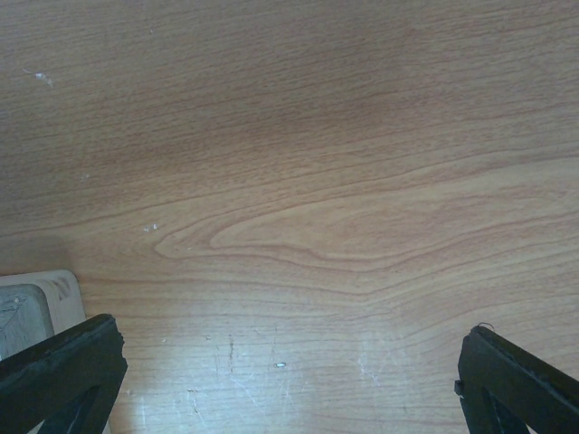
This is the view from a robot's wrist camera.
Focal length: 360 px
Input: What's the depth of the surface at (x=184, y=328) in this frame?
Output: Around 0.170 meters
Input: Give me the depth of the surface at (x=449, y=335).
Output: Around 0.165 meters
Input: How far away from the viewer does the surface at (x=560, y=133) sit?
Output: Around 0.152 meters
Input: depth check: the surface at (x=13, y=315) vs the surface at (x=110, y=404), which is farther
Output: The surface at (x=13, y=315)
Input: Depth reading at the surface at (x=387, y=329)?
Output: Around 0.166 meters
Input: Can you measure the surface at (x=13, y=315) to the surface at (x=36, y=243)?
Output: Around 0.036 meters
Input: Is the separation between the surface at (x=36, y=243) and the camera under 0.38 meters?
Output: Yes
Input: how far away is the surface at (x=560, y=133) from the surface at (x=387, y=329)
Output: Around 0.115 meters
